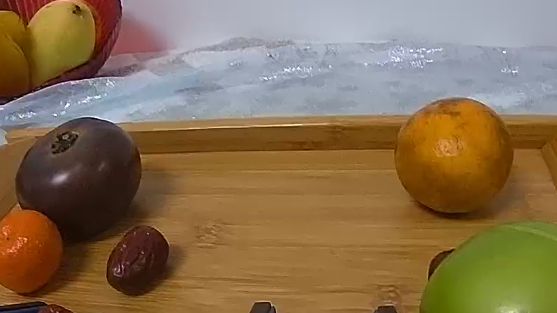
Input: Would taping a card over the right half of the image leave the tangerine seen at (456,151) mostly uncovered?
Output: no
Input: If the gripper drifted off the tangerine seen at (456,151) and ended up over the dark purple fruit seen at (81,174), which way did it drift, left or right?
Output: left
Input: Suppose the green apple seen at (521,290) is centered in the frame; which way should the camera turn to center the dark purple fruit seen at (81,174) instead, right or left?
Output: left
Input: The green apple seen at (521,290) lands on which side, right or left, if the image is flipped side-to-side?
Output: left
